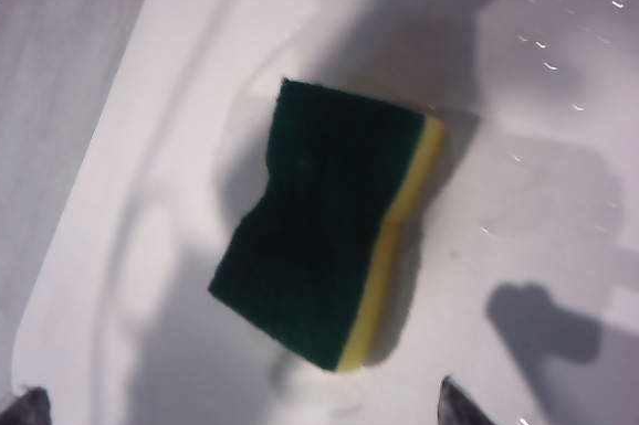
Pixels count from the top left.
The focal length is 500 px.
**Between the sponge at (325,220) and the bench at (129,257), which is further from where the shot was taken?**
It would be the bench.

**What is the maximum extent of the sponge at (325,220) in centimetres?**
It comes to about 10.2 centimeters.

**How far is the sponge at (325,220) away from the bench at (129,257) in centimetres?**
Estimated: 16.5 centimeters.

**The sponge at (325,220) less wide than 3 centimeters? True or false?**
False

